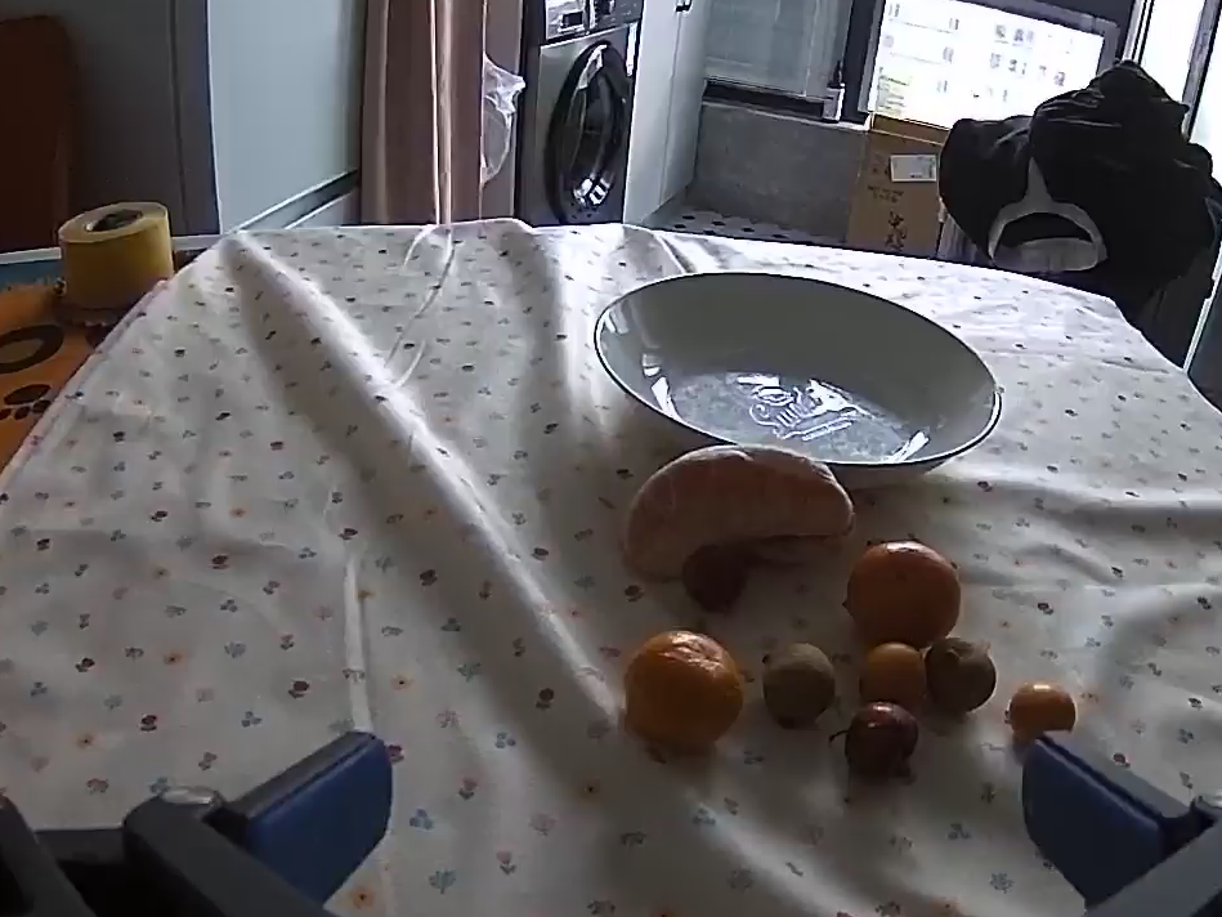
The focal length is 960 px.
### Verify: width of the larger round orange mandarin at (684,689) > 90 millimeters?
no

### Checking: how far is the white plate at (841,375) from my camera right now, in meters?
0.535 meters

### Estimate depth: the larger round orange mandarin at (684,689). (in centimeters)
30.1 centimeters

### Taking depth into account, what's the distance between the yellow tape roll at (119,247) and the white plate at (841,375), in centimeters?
47.1 centimeters

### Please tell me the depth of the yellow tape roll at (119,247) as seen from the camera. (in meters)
0.524 meters

